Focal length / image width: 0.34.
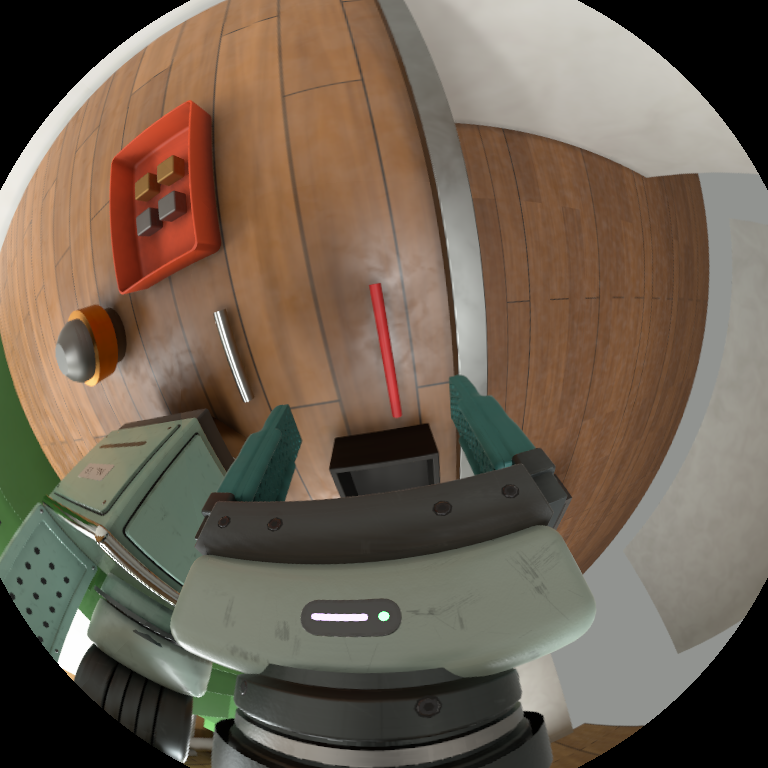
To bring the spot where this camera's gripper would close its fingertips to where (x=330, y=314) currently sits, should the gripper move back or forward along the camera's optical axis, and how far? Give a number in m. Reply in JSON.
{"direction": "forward", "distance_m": 0.104}

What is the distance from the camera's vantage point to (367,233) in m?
0.22

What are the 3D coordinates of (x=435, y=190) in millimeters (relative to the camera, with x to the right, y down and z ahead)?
(49, -184, 195)

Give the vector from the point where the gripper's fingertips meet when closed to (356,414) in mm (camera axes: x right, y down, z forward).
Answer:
(-25, 20, 154)

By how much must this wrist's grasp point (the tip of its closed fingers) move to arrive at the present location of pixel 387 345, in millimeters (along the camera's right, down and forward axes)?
(11, -55, 109)

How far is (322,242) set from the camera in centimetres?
22.5

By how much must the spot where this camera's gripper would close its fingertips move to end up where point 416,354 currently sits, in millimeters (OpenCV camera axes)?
(43, -48, 127)

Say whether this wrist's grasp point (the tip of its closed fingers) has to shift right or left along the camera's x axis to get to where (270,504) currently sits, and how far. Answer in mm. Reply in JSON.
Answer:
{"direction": "left", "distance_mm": 25}

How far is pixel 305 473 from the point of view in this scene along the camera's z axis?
1.130ft

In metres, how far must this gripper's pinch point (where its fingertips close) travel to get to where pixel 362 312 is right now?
0.14

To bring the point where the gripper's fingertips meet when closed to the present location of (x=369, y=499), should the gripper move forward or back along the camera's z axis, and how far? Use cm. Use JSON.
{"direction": "back", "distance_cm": 9.0}

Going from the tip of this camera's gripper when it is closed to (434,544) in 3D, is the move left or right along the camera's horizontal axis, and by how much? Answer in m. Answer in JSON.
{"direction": "right", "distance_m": 0.019}

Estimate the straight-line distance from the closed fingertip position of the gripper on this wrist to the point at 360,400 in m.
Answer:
0.15

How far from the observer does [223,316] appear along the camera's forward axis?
236mm

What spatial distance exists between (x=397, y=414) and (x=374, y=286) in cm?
14.3

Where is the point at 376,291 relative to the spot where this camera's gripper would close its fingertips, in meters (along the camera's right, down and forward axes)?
(0.001, -0.105, 0.086)

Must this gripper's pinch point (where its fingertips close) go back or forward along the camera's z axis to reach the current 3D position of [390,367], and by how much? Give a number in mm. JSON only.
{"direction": "forward", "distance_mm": 119}

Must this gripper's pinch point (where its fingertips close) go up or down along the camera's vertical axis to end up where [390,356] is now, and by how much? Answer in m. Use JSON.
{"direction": "up", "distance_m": 0.045}
